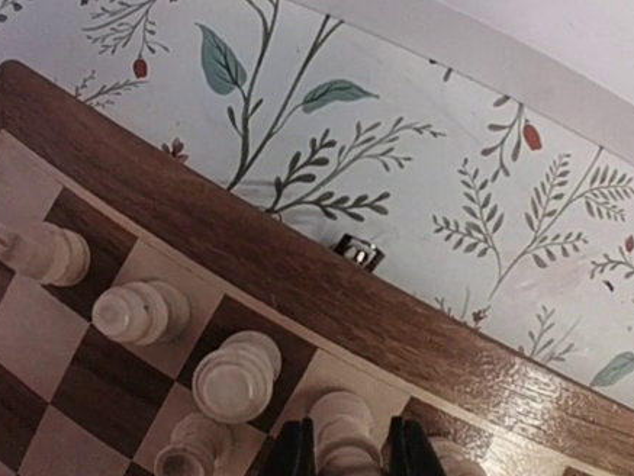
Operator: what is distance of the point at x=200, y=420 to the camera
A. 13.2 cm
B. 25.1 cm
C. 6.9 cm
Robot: A.
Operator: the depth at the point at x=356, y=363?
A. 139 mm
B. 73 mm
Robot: A.
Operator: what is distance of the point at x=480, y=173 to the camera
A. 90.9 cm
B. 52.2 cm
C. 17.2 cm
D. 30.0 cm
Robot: C.
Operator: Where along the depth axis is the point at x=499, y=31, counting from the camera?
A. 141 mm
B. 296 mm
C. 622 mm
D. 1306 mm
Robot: A.
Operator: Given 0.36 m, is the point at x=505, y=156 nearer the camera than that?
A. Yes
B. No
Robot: A.
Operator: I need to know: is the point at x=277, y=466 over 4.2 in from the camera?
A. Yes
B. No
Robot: B.
